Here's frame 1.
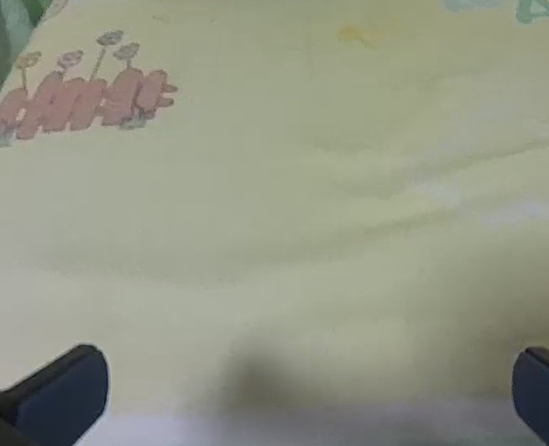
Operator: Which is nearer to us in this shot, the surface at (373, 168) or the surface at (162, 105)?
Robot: the surface at (373, 168)
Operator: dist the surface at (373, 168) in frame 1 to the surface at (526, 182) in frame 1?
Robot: roughly 7.0 cm
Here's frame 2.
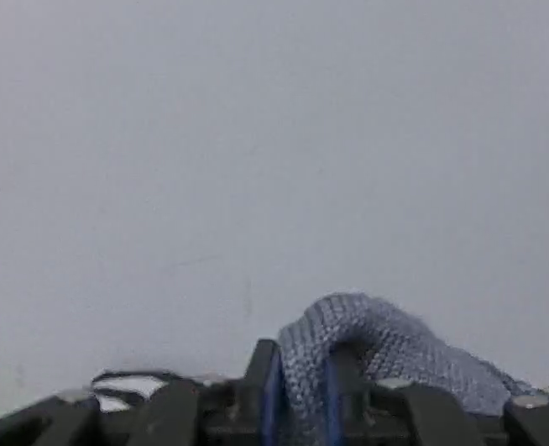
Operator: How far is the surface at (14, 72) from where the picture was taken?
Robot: roughly 72.7 cm
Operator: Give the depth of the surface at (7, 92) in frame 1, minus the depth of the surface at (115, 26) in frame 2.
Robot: -33.8 cm
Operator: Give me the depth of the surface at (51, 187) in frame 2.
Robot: roughly 75.7 cm
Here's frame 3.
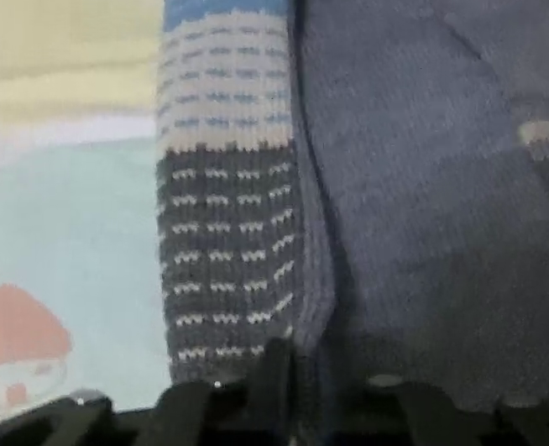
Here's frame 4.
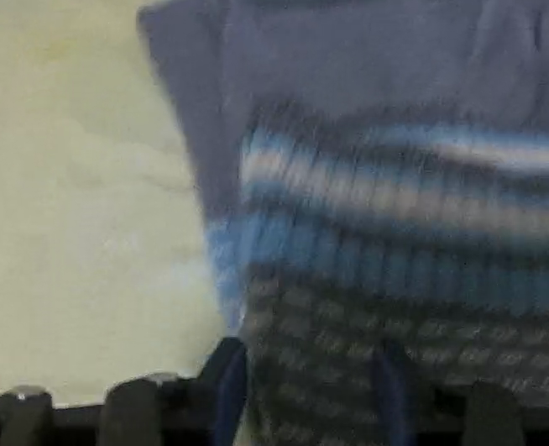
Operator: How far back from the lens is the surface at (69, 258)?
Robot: roughly 23.6 cm
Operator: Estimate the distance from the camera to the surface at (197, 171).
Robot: roughly 25.3 cm
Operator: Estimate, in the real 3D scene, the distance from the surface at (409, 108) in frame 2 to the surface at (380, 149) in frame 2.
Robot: roughly 6.3 cm
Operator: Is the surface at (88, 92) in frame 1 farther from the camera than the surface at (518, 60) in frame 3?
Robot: yes
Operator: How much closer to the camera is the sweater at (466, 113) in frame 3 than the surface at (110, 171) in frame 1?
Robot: 9.3 cm
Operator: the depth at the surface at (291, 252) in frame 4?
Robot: roughly 19.1 cm
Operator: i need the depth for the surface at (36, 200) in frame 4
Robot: roughly 25.3 cm
